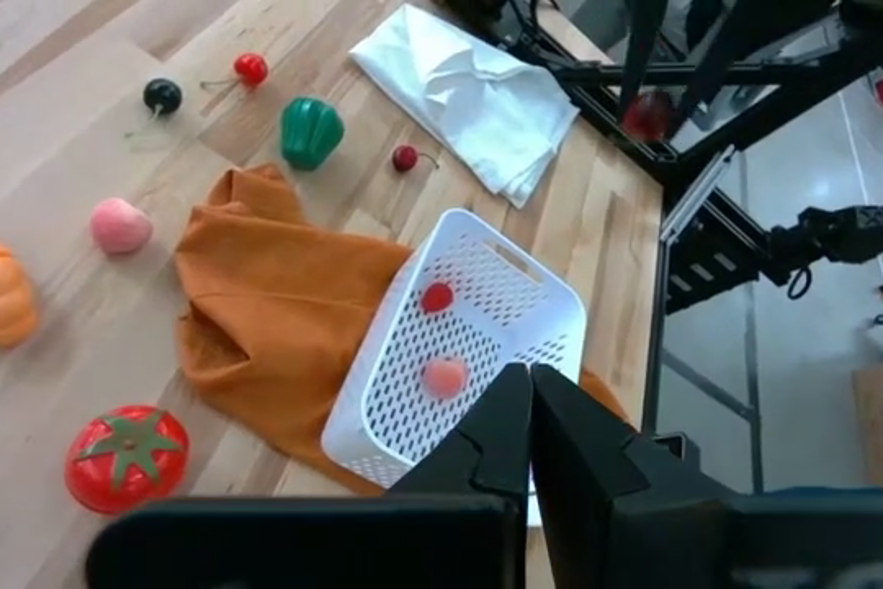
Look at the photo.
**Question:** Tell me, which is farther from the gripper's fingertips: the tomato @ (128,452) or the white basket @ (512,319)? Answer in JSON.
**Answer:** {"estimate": "white basket"}

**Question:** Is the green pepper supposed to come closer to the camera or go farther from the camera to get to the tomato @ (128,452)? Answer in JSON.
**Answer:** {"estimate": "closer"}

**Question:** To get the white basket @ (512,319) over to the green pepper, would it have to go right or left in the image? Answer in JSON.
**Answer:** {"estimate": "left"}

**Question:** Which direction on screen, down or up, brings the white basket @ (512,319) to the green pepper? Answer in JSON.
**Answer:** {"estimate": "up"}

